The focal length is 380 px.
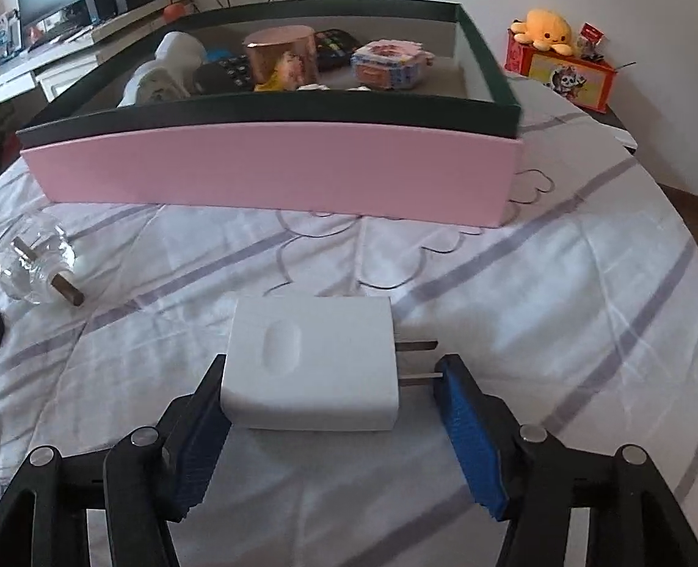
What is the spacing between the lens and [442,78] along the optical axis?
256mm

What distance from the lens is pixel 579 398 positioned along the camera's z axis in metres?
0.106

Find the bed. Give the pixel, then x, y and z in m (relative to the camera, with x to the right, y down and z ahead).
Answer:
(557,312), at (0.080, 0.012, 0.128)

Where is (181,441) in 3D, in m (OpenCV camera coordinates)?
(-0.036, 0.035, 0.072)

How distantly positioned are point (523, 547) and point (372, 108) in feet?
0.446

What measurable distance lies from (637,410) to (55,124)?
0.974 feet

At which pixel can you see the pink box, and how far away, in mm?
[282, 167], 152 mm

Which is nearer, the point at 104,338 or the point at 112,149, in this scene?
the point at 104,338

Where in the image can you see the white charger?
[308,369]

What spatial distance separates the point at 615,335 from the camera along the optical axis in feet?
0.391

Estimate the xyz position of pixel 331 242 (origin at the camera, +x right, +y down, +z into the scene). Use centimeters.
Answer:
(-0.7, -1.7, 15.6)

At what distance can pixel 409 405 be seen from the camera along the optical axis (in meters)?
0.111

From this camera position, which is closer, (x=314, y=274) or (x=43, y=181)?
(x=314, y=274)

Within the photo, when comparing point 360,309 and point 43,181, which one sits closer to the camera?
point 360,309

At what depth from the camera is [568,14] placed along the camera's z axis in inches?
32.47

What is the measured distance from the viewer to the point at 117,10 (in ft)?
2.426

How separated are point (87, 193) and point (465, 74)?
266mm

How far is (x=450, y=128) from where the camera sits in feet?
0.418

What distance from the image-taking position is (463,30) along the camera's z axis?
238 mm

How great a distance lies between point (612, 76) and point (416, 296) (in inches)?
46.11
